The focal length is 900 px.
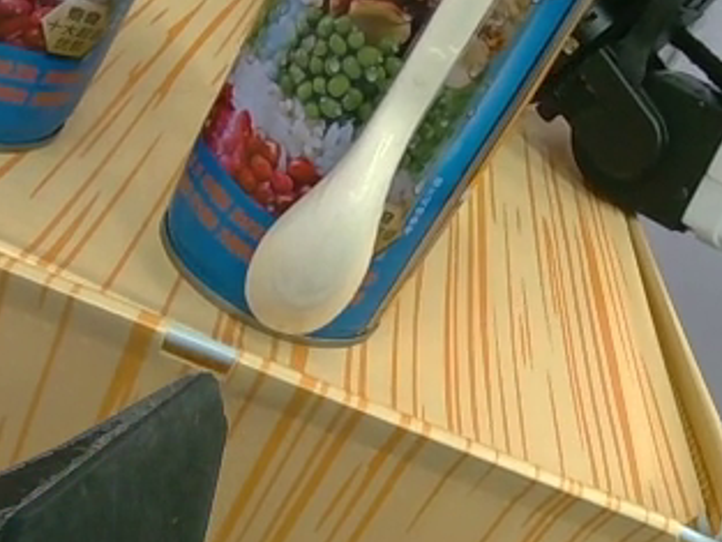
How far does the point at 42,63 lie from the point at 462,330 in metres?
0.13

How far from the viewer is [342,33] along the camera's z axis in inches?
7.56

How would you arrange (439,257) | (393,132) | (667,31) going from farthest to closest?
(667,31), (439,257), (393,132)

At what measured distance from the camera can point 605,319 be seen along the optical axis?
0.31 metres

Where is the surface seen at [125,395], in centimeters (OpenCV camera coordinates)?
(-5.1, 2.7, 20.6)

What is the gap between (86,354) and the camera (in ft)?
0.66

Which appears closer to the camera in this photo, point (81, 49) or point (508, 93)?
point (508, 93)

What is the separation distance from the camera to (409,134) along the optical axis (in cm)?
19.2

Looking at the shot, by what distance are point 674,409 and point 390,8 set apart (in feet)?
0.56

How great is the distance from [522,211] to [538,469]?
16.4 centimetres

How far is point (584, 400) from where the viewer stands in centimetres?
26.7

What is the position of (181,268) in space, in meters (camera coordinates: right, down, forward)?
(-0.043, -0.001, 0.228)

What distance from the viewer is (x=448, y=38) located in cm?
18.0

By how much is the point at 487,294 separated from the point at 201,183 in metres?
0.11

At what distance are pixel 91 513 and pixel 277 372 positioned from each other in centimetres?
9.2

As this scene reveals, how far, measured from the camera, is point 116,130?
26.5 cm

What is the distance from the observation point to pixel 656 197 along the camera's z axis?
15.33 inches

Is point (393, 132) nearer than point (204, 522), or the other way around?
point (204, 522)

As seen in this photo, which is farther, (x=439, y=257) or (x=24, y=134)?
(x=439, y=257)

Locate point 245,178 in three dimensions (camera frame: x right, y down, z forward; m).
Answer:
(-0.026, -0.021, 0.214)

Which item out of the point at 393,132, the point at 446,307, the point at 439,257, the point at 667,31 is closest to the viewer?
the point at 393,132

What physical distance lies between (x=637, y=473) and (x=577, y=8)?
0.428 ft

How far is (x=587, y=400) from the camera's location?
267 mm
